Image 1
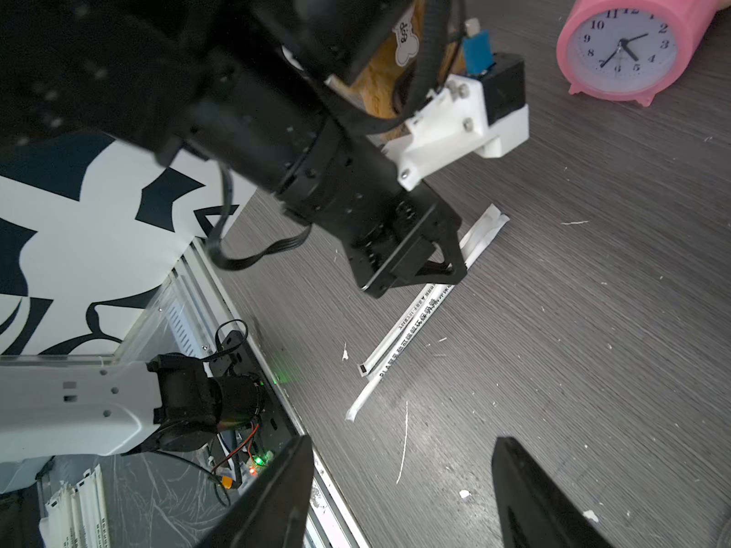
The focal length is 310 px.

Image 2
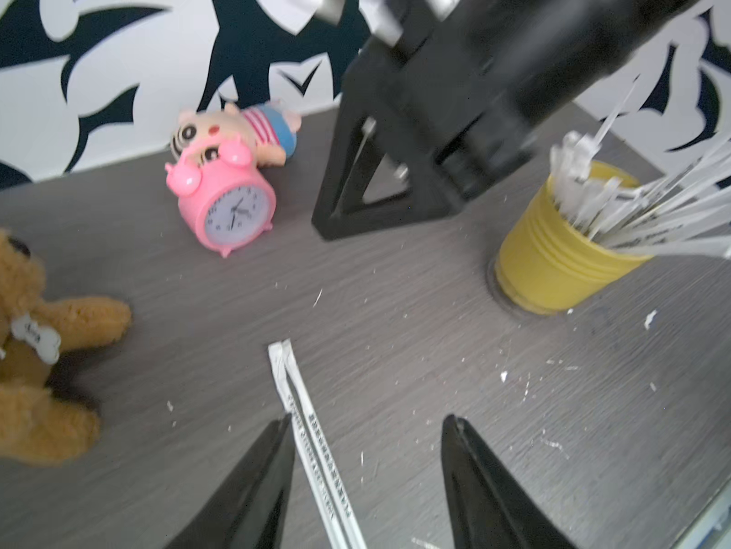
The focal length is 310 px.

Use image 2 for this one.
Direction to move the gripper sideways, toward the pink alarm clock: left.
